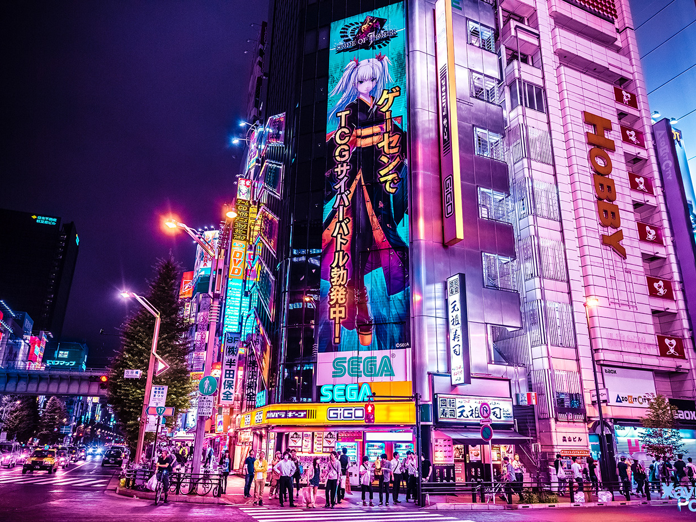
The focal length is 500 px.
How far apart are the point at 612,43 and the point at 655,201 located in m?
16.5

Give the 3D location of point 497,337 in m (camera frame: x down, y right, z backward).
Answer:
(5.17, 10.17, -33.59)

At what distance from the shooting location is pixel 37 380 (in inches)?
2108

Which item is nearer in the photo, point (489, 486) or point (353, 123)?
point (489, 486)

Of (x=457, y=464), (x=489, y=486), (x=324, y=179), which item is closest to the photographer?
(x=489, y=486)

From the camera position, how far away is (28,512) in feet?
43.9

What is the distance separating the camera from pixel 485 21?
4026cm

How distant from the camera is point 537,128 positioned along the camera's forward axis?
3872 cm

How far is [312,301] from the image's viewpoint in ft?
112

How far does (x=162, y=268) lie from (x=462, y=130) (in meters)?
24.5

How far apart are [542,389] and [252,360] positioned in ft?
76.7

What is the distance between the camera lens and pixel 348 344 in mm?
31818

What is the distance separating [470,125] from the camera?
36.0m

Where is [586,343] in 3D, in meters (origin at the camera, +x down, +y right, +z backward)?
(5.56, 16.14, -33.32)

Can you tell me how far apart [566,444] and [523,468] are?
3.56 metres

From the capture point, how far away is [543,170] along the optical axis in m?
37.6

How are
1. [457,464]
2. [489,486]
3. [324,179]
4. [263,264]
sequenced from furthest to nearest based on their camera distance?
[263,264], [324,179], [457,464], [489,486]

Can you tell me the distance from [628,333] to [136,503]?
33.1 meters

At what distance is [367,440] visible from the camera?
96.8 feet

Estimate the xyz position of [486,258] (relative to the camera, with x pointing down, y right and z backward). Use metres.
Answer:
(-0.19, 9.38, -33.48)

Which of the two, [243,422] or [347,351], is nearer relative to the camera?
[347,351]

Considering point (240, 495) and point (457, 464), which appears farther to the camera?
point (457, 464)

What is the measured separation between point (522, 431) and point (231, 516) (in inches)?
813
